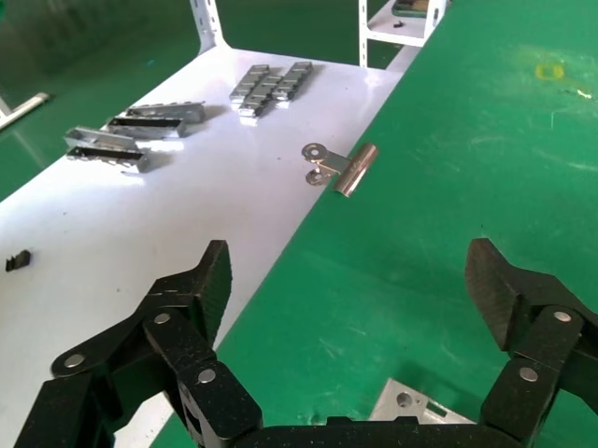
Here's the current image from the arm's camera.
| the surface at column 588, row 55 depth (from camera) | 47.4 cm. |
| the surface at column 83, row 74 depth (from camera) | 246.6 cm. |
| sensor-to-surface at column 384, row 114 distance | 43.3 cm. |
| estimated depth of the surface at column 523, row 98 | 42.9 cm. |
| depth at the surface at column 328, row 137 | 60.6 cm. |
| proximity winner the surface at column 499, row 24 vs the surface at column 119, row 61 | The surface at column 499, row 24. |
